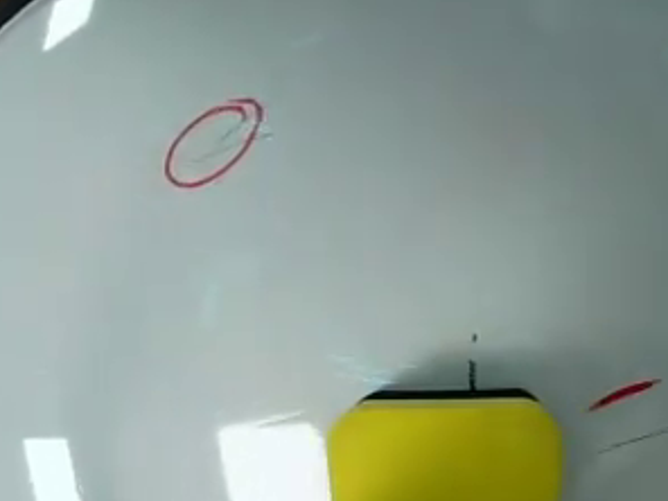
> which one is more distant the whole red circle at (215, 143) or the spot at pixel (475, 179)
the whole red circle at (215, 143)
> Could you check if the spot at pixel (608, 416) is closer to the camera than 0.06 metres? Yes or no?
no
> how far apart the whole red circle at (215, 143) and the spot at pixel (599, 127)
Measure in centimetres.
11.4 centimetres
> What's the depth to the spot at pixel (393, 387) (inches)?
4.6 inches
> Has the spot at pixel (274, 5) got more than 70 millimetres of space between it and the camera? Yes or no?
yes
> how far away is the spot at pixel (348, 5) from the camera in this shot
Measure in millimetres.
144 millimetres
